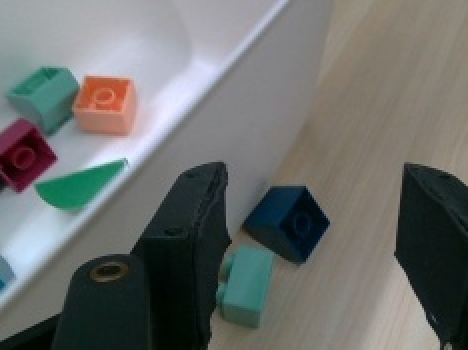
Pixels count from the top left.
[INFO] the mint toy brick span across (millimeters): 21
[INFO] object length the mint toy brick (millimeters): 40
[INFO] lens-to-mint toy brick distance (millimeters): 213
